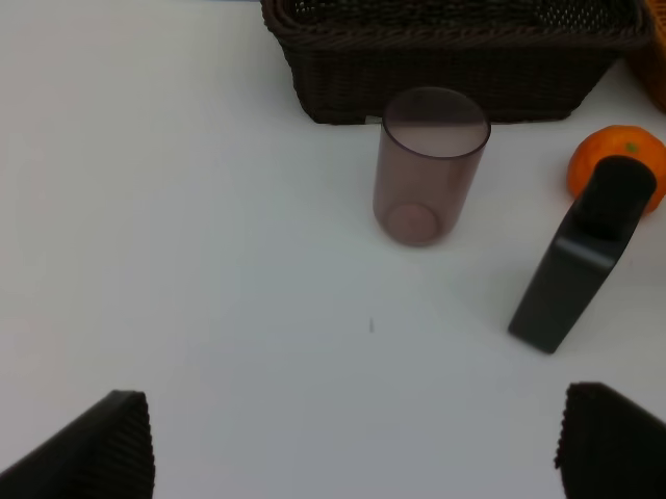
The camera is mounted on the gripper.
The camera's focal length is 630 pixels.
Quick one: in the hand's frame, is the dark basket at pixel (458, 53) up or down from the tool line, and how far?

up: 29 mm

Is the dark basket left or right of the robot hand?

right

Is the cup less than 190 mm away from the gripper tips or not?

no

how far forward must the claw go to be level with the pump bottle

206 mm

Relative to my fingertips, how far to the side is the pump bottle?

right: 128 mm

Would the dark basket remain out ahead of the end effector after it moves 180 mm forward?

yes

